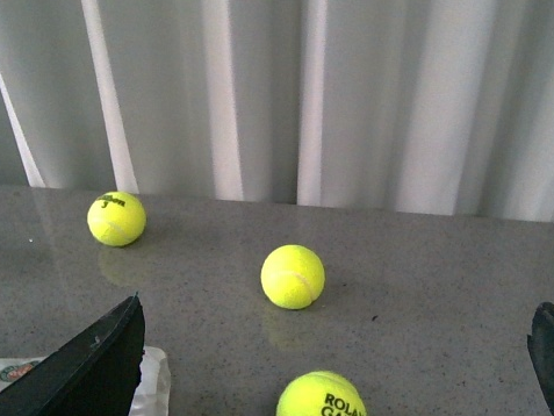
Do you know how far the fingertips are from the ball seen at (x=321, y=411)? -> 0.242 metres
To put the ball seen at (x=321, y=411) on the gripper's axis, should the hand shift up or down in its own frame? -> down
